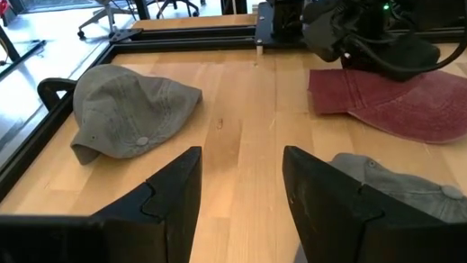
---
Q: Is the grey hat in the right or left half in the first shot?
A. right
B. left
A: B
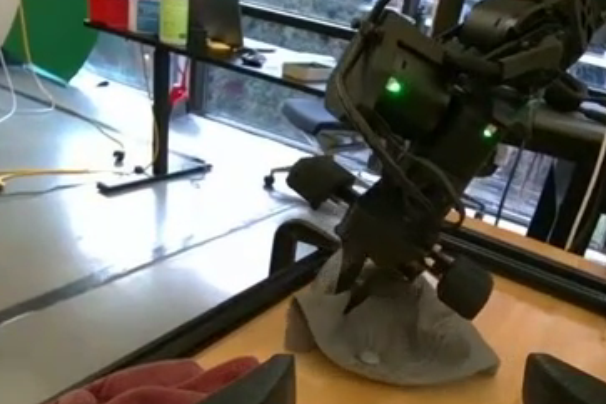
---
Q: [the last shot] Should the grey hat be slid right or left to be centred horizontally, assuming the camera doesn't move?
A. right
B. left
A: B
